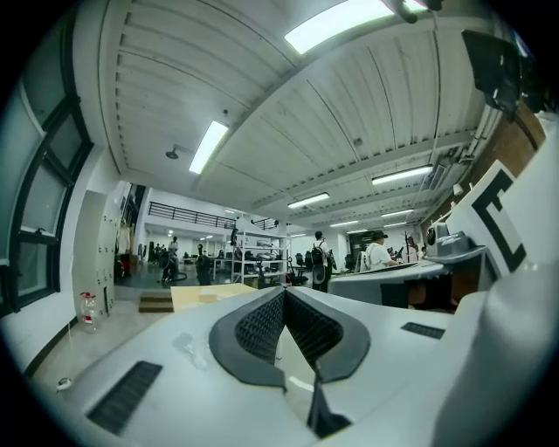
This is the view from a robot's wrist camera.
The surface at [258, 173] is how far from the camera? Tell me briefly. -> The surface at [258, 173] is at a depth of 2.60 m.
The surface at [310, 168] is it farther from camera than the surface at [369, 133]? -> yes
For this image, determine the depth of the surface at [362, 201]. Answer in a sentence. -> Seen from the camera, the surface at [362, 201] lies at a depth of 3.69 m.
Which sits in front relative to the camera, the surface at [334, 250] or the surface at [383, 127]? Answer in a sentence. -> Between the surface at [383, 127] and the surface at [334, 250], the nearer to the camera turns out to be the surface at [383, 127].
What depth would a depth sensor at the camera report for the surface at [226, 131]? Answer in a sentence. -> From the look of it, the surface at [226, 131] is 1.20 m from the camera.
